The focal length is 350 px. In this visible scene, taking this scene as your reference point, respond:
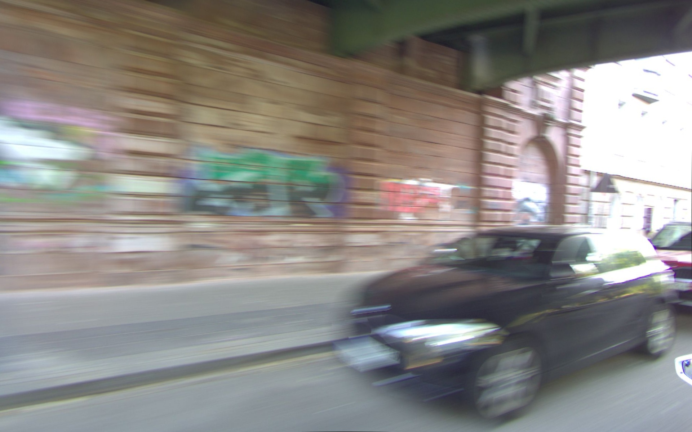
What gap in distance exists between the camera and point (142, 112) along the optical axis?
5.69 metres

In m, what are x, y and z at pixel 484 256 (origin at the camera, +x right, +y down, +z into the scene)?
(1.85, 0.49, 4.84)

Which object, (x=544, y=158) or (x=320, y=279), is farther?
(x=544, y=158)

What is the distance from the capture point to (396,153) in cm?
839

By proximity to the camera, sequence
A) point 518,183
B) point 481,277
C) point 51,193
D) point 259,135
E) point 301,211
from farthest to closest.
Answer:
point 518,183 > point 301,211 > point 259,135 > point 51,193 > point 481,277

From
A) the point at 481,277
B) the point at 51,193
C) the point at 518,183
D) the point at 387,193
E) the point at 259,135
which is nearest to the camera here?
the point at 481,277

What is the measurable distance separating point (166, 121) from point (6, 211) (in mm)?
2489

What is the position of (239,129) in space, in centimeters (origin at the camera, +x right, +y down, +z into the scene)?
(-203, -160, 662)

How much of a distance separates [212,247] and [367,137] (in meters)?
3.87

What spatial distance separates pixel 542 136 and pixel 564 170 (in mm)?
1588

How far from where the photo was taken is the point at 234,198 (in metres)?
6.60

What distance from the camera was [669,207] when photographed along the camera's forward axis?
59.1 feet

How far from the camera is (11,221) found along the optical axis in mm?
5106

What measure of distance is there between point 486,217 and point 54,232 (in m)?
9.33

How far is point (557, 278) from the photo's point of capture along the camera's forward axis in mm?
3116

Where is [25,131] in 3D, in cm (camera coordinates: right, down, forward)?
(-466, -121, 512)

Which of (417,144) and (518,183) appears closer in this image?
(417,144)

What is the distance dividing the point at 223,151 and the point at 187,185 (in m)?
0.86

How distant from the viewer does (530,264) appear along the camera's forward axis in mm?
5125

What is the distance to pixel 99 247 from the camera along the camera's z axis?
5.54 m

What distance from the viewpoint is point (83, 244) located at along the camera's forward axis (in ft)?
18.0

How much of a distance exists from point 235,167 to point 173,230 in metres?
1.51

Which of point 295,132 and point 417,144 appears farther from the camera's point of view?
point 417,144
